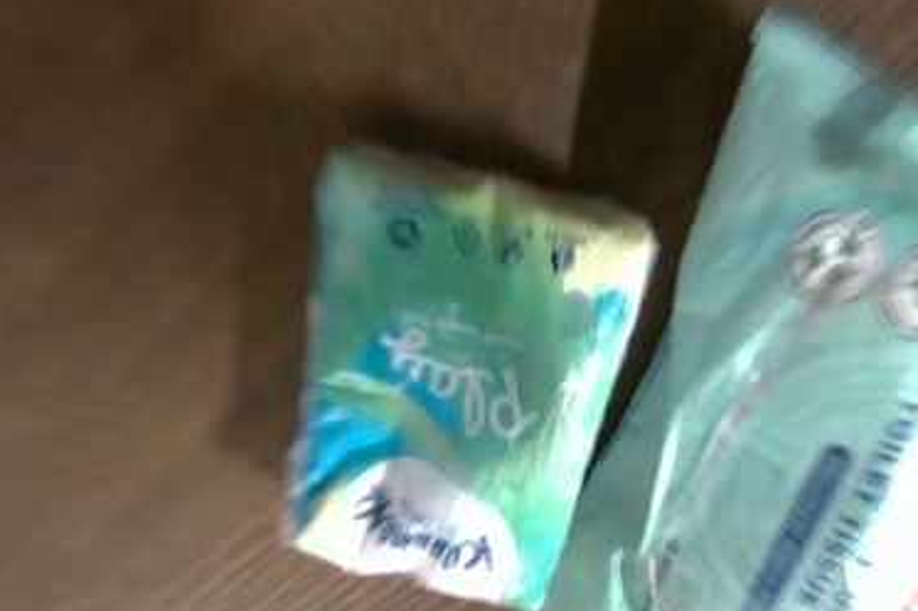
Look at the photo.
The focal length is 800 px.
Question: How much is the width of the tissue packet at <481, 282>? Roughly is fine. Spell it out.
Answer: fifty millimetres

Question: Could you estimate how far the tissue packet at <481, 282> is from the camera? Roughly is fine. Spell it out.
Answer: one hundred twenty-four millimetres

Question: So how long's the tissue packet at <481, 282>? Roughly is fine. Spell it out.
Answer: seventy millimetres

